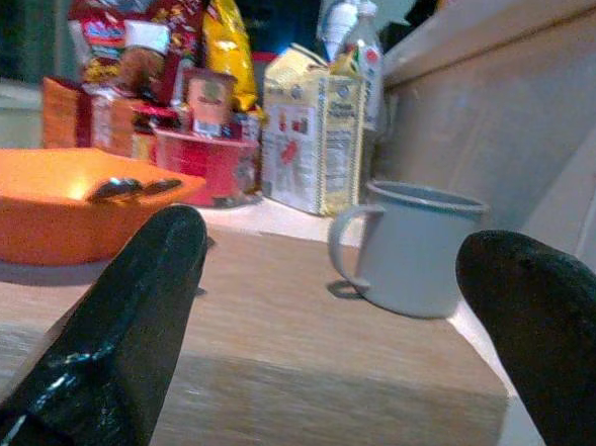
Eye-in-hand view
How much more depth does the spot at (56, 130) have than the spot at (399, 321)? I need it in metres. -> 0.354 meters
What distance is the spot at (496, 16) from the camera at? I need it in metres. -> 0.268 meters
How far is the spot at (233, 190) from where the picture was taken? I need it in metres. -> 0.509 meters
Guess how far the spot at (298, 227) is from the lens. I need it in metres. -> 0.475 meters
the depth at the spot at (311, 219)? I need it in metres. -> 0.524 meters
What is the true 3D distance from the spot at (311, 219) to the spot at (467, 31)? I need it in metres. -> 0.281 meters
